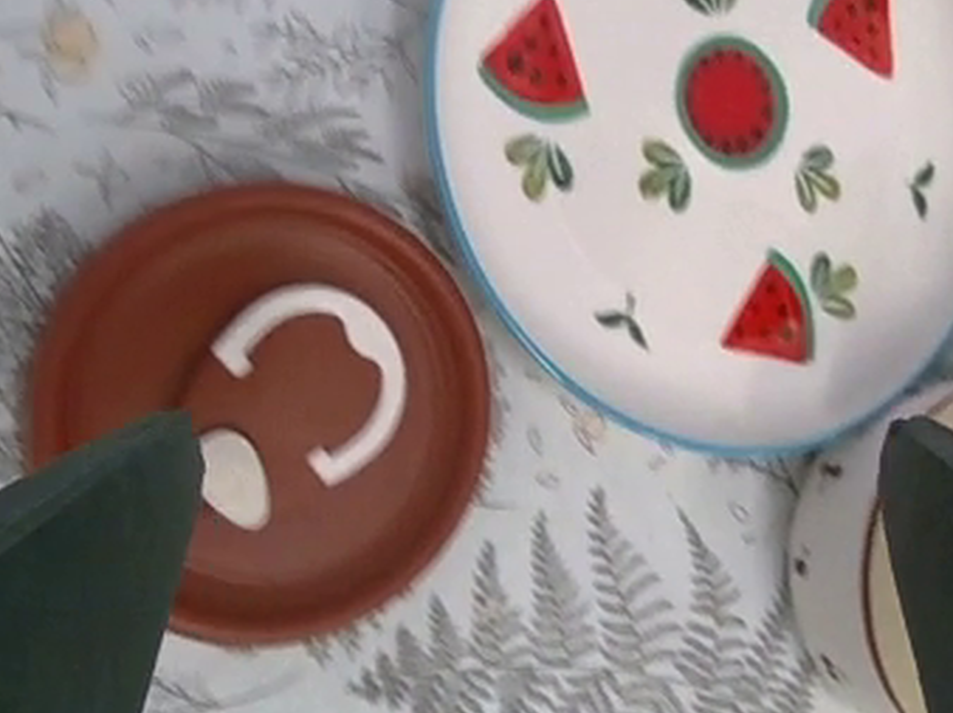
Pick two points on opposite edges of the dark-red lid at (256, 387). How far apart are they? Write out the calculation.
True size ≈ 11.3 cm
Opposite edges: (119, 229), (420, 576)
Size in pixels = √((420 − 119)² + (576 − 229)²) = 459 px
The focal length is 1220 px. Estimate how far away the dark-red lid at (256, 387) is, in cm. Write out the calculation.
Depth = focal length × true size / size in pixels = 1220 × 11.3 / 459 = 30.0 cm
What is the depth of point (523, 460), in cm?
34.4
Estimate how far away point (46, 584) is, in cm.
10.6
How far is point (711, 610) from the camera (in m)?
0.37
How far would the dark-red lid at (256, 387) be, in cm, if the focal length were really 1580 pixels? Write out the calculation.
Depth = focal length × true size / size in pixels = 1580 × 11.3 / 459 = 38.9 cm
